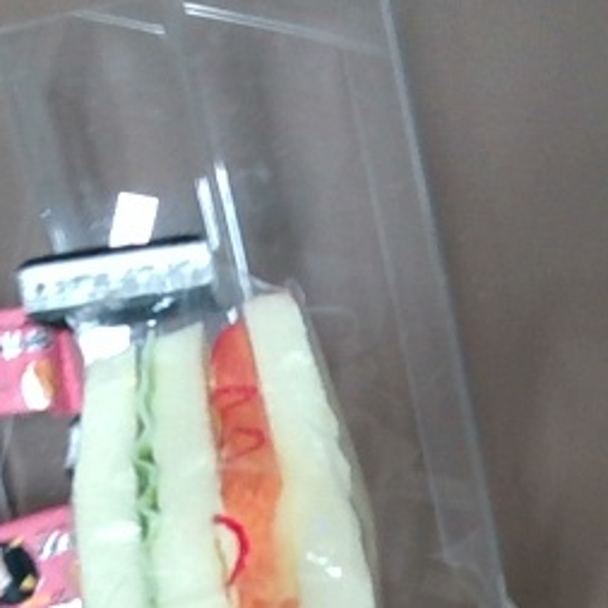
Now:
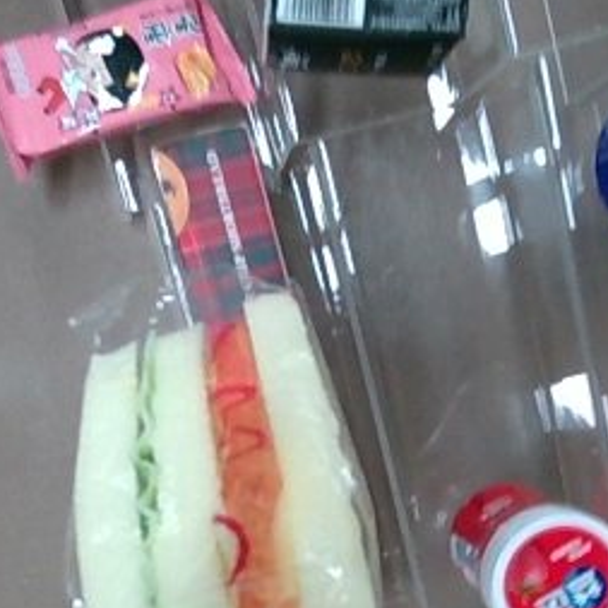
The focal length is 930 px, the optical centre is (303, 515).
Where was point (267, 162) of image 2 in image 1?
hidden
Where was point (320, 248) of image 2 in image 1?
out of view
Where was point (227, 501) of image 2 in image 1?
moved
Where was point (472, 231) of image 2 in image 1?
out of view
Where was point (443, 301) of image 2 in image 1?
out of view
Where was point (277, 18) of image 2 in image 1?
out of view
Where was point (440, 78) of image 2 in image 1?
hidden
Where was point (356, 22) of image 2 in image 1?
out of view
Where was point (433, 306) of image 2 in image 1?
out of view
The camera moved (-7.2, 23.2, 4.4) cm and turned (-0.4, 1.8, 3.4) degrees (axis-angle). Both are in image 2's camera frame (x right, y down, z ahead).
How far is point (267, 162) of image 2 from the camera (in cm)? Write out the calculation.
Same point in image 1: hidden, so can't triangulate
Estimated depth ≈ 47.2 cm
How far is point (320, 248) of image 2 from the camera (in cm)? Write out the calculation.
Same point in image 1: out of view, so can't triangulate
Estimated depth ≈ 48.1 cm
